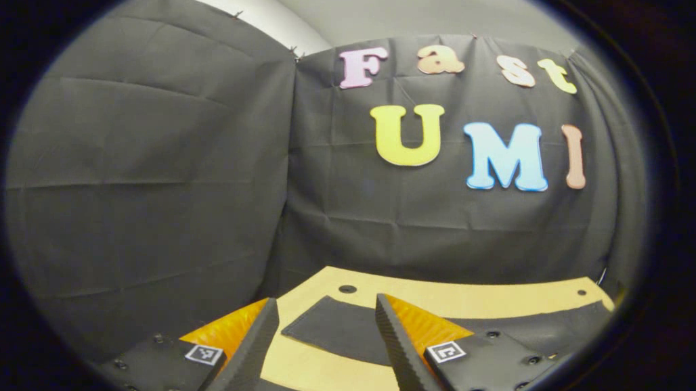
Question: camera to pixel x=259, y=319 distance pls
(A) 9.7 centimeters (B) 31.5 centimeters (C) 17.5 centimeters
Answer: A

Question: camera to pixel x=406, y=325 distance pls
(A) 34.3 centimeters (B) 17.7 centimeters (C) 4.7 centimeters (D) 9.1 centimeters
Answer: D

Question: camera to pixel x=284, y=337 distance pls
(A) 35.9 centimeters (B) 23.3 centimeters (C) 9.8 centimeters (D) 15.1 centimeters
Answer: A

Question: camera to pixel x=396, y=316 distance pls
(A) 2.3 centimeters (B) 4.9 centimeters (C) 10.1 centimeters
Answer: C

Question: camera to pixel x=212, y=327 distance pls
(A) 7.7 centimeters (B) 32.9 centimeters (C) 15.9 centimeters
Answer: A

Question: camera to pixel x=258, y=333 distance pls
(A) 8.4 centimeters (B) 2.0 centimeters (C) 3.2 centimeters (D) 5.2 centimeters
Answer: A

